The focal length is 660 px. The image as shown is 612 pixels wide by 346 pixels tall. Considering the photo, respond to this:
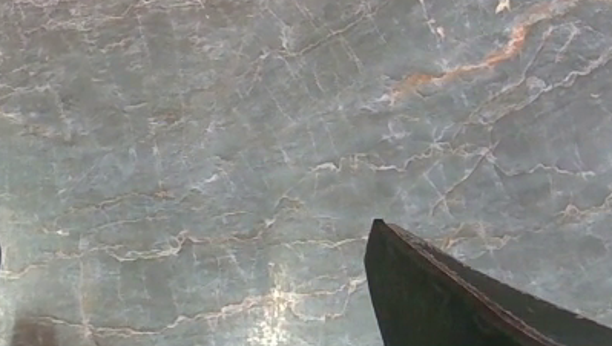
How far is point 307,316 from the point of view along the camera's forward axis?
35.5 centimetres

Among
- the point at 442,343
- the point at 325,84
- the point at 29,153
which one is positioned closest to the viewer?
the point at 442,343

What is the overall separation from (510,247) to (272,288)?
129 mm

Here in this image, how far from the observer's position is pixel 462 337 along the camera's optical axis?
104mm

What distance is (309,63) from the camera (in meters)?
0.366

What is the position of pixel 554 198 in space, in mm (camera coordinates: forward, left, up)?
(381, -130, -13)

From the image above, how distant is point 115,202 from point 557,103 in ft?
0.805

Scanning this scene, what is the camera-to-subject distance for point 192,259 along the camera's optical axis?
34.8 centimetres

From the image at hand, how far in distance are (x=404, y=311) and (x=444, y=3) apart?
0.283 m

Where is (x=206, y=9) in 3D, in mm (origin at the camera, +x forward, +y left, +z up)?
(359, 55, 90)

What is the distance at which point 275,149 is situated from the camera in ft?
1.178

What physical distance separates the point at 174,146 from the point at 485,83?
173 millimetres

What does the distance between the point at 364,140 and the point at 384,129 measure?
0.041 feet

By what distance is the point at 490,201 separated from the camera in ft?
1.233

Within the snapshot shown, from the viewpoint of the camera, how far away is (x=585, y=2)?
0.393m

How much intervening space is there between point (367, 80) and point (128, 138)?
13.4cm

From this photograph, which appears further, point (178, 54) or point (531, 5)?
point (531, 5)

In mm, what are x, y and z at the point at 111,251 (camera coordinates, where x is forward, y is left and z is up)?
(341, 104, -42)

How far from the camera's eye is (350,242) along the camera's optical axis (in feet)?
1.188

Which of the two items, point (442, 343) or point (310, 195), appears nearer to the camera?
point (442, 343)

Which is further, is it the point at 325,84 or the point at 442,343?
the point at 325,84

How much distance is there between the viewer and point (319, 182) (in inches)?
14.24

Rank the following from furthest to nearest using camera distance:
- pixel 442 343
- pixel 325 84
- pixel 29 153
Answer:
pixel 325 84 → pixel 29 153 → pixel 442 343
